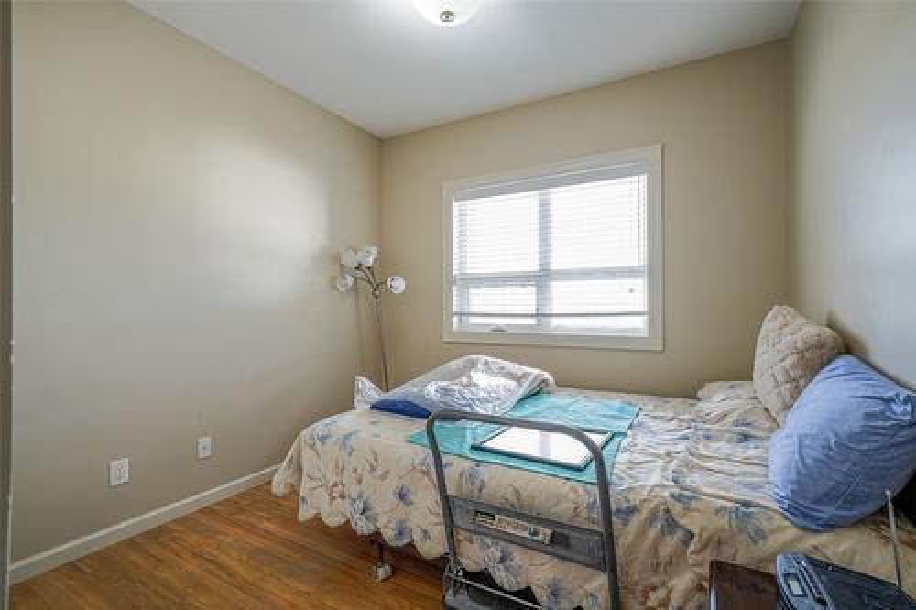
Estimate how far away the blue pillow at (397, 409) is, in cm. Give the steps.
Edge pixels: (372, 402), (430, 414)
Physical size ≈ 29.7 cm
Size in the image = √((430 - 372)² + (414 - 402)²) = 59 px
Focal length ≈ 420 px
Distance = focal length × physical size / size in the image = 420 × 29.7 / 59 = 211.4 cm
